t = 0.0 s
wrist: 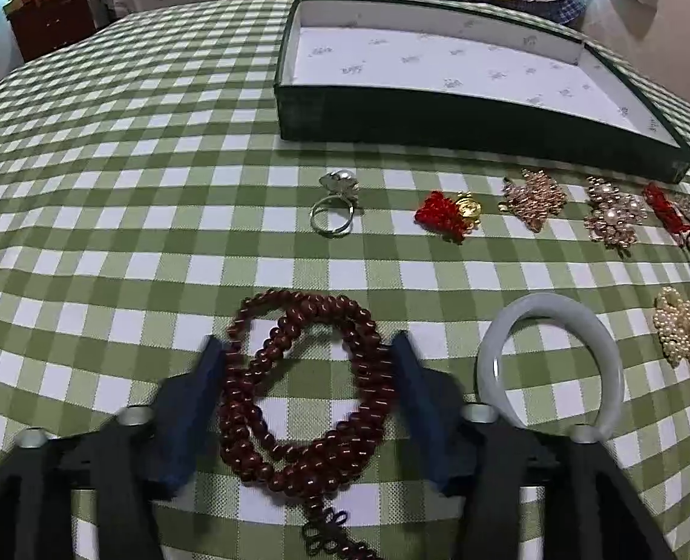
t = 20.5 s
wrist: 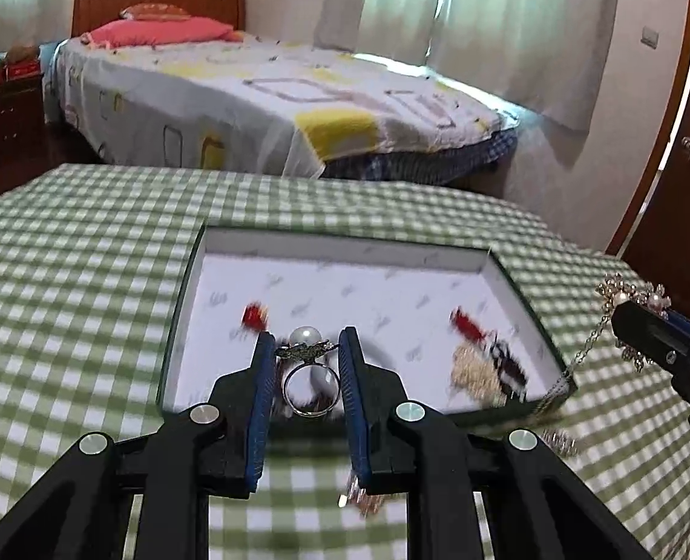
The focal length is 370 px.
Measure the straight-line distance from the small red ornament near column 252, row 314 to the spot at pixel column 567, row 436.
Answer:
30.3 cm.
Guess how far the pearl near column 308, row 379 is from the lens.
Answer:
27.2 cm.
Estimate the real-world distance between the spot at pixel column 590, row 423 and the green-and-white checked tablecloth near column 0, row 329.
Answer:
54.9 cm.
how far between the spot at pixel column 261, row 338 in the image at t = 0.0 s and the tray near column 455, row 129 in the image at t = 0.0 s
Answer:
14.9 cm.
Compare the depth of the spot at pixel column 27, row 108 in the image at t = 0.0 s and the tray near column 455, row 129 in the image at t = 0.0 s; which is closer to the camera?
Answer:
The tray near column 455, row 129 in the image at t = 0.0 s.
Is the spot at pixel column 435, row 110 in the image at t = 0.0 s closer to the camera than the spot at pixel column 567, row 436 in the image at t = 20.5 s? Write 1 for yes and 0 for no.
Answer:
1
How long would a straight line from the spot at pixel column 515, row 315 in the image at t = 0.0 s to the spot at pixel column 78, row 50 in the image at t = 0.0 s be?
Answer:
51.5 cm.
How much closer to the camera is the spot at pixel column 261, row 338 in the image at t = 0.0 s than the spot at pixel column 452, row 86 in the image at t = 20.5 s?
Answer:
150.8 cm.
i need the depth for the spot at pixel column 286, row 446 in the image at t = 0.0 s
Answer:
10.8 cm.
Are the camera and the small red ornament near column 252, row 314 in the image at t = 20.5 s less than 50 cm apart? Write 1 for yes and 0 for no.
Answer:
1
